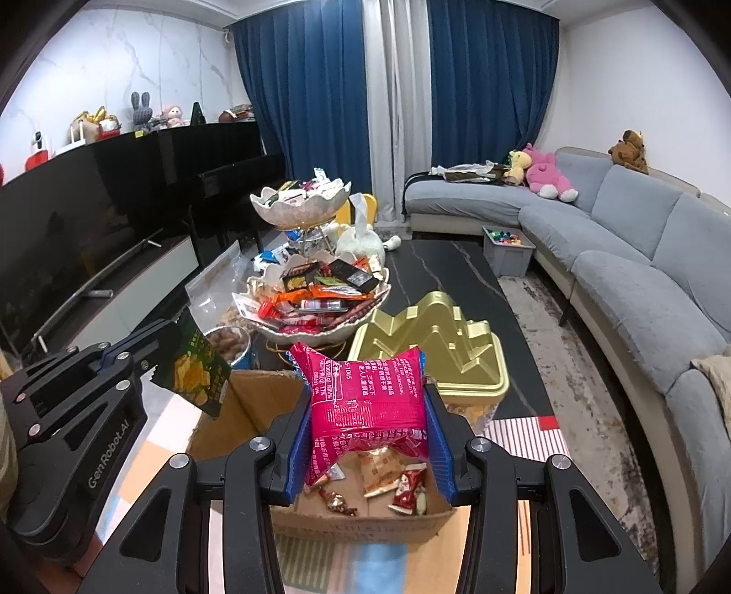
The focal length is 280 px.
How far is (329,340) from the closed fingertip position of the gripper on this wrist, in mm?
305

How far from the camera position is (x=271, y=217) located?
1.514ft

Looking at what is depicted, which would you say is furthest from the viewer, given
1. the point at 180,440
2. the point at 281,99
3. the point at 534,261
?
the point at 281,99

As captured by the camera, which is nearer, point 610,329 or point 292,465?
point 292,465

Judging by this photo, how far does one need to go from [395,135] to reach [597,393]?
231.6 cm

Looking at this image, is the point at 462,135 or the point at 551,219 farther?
the point at 462,135

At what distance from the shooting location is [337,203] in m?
0.476

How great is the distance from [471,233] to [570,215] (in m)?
0.676

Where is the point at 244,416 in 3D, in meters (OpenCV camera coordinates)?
(-0.160, 0.130, 0.317)

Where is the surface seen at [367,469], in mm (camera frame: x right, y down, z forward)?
(-3, 182, 296)

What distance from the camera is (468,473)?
0.210ft

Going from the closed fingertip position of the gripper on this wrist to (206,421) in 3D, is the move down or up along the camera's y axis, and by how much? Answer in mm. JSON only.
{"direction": "down", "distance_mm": 71}

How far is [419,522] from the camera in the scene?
164 mm

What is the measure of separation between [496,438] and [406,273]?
513 mm

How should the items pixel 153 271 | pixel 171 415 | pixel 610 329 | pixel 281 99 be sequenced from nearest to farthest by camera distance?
pixel 171 415
pixel 610 329
pixel 153 271
pixel 281 99

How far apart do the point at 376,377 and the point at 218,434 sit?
0.247 metres

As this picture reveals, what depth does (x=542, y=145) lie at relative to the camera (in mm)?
1934

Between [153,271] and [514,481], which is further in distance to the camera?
[153,271]

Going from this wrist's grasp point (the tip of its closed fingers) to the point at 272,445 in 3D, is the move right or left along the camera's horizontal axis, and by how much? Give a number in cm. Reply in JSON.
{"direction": "left", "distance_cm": 2.8}

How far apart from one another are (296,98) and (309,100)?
0.142 meters

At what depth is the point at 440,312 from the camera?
12.05 inches

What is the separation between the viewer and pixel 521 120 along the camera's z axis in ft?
5.861

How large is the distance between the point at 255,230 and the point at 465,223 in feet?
4.728

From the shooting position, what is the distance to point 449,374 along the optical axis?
31.5cm

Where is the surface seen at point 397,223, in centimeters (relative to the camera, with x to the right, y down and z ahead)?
(24.3, -79.8, 236.3)

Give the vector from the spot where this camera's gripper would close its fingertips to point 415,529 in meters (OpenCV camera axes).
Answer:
(0.036, 0.138, 0.049)

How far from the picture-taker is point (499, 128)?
1.917 meters
